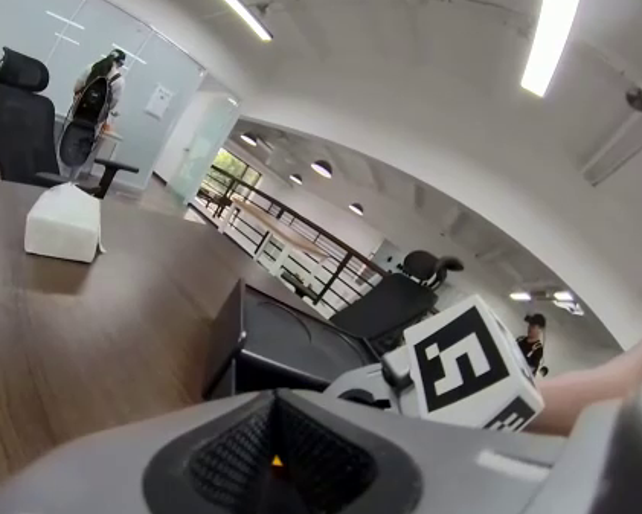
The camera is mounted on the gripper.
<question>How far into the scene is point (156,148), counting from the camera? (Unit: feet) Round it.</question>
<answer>10 feet.</answer>
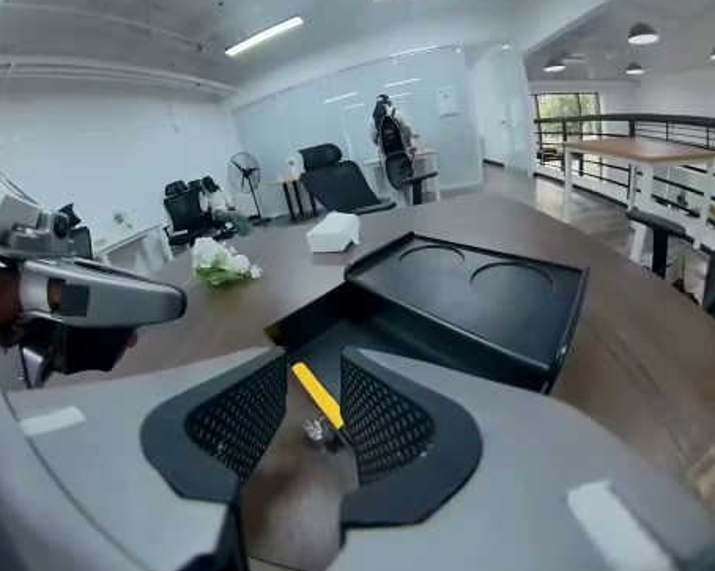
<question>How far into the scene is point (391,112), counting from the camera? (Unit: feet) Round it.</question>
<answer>7 feet.</answer>
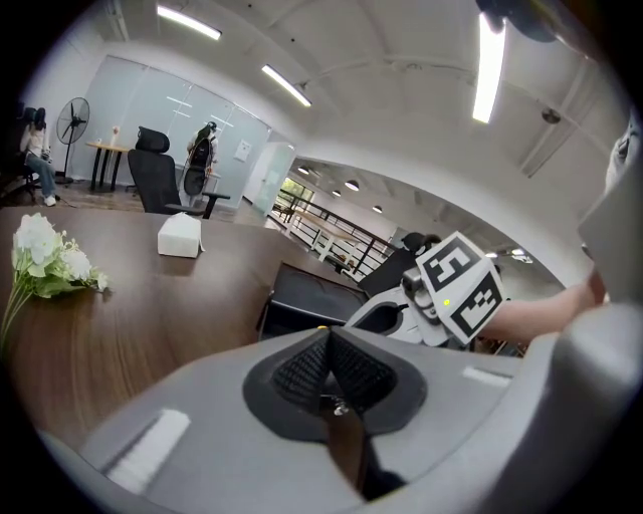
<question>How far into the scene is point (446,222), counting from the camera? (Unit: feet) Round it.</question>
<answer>11 feet.</answer>
